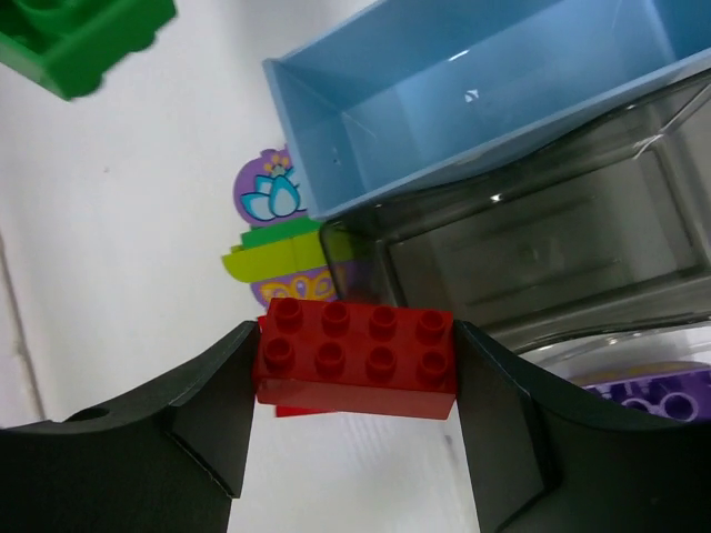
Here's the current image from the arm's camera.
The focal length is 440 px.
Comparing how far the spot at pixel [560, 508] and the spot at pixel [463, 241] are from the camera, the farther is the spot at pixel [463, 241].
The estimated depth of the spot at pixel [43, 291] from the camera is 34.7 cm.
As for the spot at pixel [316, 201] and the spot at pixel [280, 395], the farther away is the spot at pixel [316, 201].
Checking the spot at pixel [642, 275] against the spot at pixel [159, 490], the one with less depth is the spot at pixel [159, 490].
